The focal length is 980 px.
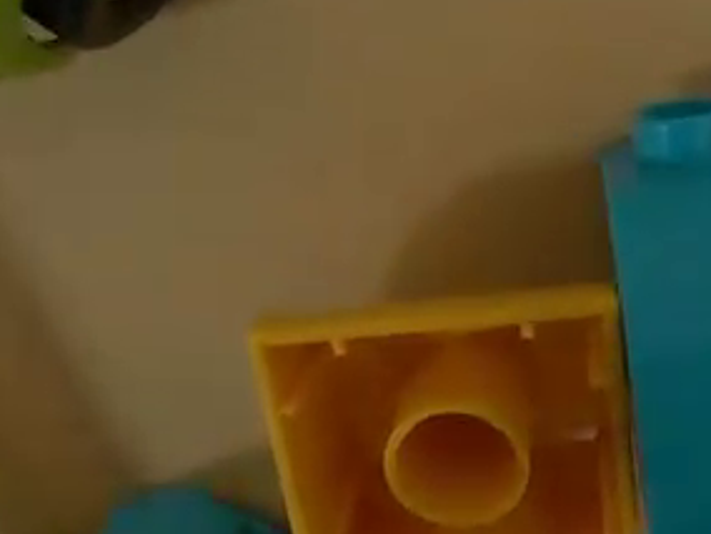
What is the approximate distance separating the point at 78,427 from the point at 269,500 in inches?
0.92

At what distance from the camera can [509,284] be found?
0.344ft

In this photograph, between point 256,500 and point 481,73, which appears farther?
point 256,500

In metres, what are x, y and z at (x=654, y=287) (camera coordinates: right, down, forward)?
(0.025, 0.002, 0.078)

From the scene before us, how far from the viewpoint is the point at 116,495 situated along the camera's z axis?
0.123 metres

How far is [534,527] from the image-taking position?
0.290 ft

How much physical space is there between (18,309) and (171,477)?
26 millimetres

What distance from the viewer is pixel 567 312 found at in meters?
0.081

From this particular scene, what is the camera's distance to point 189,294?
0.113 m

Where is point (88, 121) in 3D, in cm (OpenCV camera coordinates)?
(-2.7, -1.5, 10.8)

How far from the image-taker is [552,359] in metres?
0.088

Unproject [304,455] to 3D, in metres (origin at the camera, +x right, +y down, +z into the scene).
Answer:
(-0.004, 0.017, 0.093)

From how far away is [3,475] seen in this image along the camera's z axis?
11.7cm

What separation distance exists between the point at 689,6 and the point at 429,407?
46 millimetres

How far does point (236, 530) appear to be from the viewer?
115mm

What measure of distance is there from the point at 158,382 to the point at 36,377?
1.4 cm

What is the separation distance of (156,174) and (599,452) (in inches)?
2.13

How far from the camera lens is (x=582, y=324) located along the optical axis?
3.31 inches

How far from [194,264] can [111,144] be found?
0.015m

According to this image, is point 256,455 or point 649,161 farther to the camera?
point 256,455
